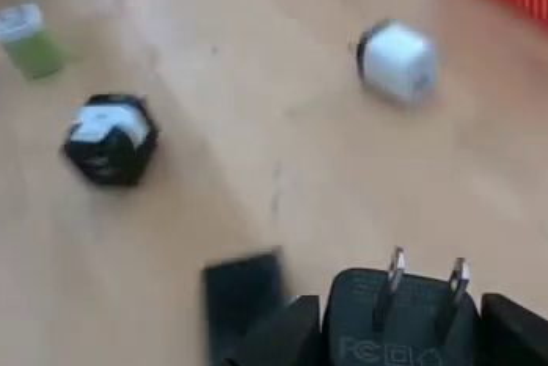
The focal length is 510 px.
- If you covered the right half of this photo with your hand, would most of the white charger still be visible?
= no
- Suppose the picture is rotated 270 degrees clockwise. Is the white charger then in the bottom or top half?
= top
